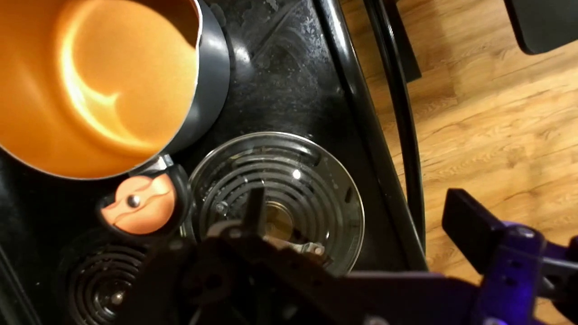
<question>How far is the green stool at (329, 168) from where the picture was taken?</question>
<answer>I can't tell, because I don't see any green stool.</answer>
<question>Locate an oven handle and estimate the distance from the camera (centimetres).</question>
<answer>(401, 103), 46.8 cm</answer>
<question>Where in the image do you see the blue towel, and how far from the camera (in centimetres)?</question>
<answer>I don't see the blue towel anywhere in the frame.</answer>
